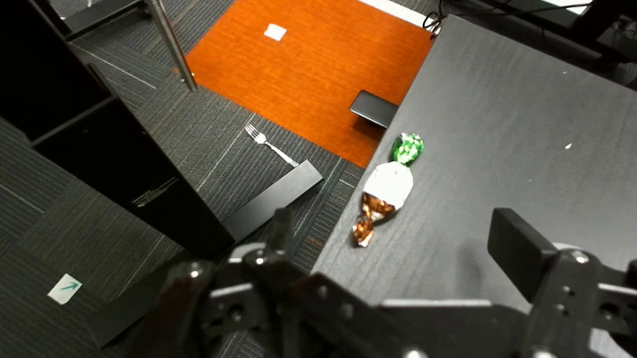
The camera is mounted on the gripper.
Which one is more in the foreground, the small shiny green sweet near (x=408, y=147) or the fork near (x=257, y=135)?
Answer: the small shiny green sweet
What does the small shiny green sweet near (x=408, y=147) measure across (inches)?
Answer: ~0.6 in
